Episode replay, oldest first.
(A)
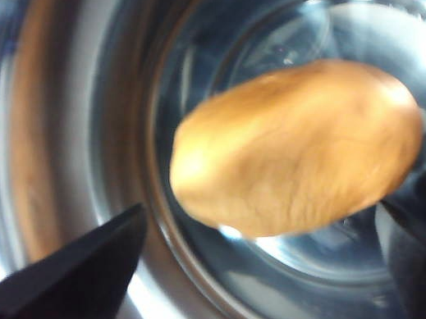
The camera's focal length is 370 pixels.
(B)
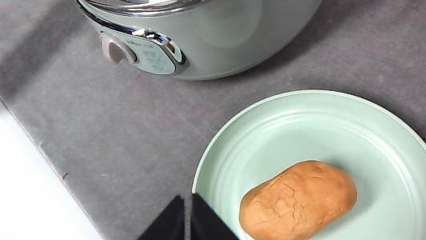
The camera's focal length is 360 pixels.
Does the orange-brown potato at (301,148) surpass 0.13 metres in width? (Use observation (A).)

nope

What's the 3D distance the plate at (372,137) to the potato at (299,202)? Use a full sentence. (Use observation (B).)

Taking depth into account, the plate at (372,137) and the potato at (299,202) are 0.098 metres apart.

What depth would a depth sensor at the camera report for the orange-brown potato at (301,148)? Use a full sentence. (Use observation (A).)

The photo places the orange-brown potato at (301,148) at a depth of 0.110 metres.

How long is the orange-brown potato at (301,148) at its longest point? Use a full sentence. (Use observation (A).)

The span of the orange-brown potato at (301,148) along its longest direction is 0.088 metres.

